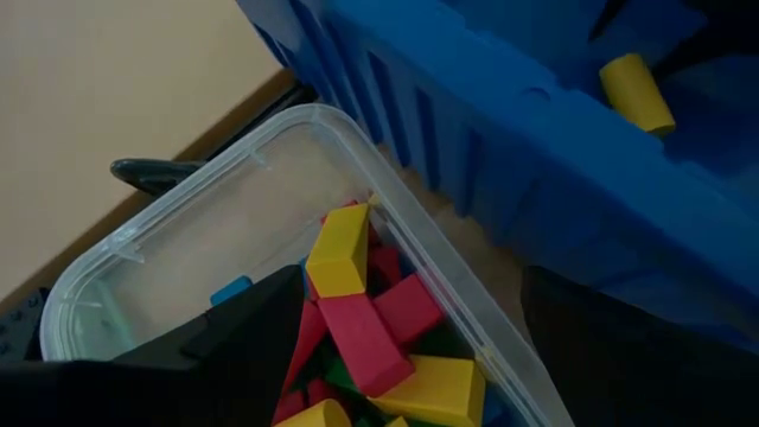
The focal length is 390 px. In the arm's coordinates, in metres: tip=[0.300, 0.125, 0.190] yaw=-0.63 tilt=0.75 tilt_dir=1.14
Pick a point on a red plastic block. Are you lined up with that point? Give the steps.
Red plastic block: at (377, 363)
Going straight down, the gripper lands at: (441, 328)
Gap right in the image ≈ -0.034 m
Gap up in the image ≈ -0.020 m
Image right, in the arm's axes = (cos(yaw), sin(yaw)) = (cos(-0.63), sin(-0.63)) = (0.808, -0.589)
Image up, in the arm's axes = (-sin(yaw), cos(yaw)) = (0.589, 0.808)
Move = gap right × image right + gap up × image up = -0.034 × (0.808, -0.589) + (-0.020) × (0.589, 0.808) = (-0.039, 0.004) m
Target = tip + move = (0.300, 0.125) + (-0.039, 0.004) = (0.261, 0.129) m
Distance to move = √((-0.039)² + 0.004²) = 0.039 m
Lined up (within 0.02 m)? 0.039 ≥ 0.02, so no
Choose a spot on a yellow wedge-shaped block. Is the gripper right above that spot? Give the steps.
Yellow wedge-shaped block: at (336, 265)
Going straight down, the gripper lands at: (441, 328)
Gap right in the image ≈ -0.054 m
Gap up in the image ≈ 0.031 m
Image right, in the arm's axes = (cos(yaw), sin(yaw)) = (cos(-0.63), sin(-0.63)) = (0.808, -0.589)
Image up, in the arm's axes = (-sin(yaw), cos(yaw)) = (0.589, 0.808)
Move = gap right × image right + gap up × image up = -0.054 × (0.808, -0.589) + 0.031 × (0.589, 0.808) = (-0.025, 0.057) m
Target = tip + move = (0.300, 0.125) + (-0.025, 0.057) = (0.275, 0.182) m
Distance to move = √((-0.025)² + 0.057²) = 0.062 m
Lined up (within 0.02 m)? 0.062 ≥ 0.02, so no
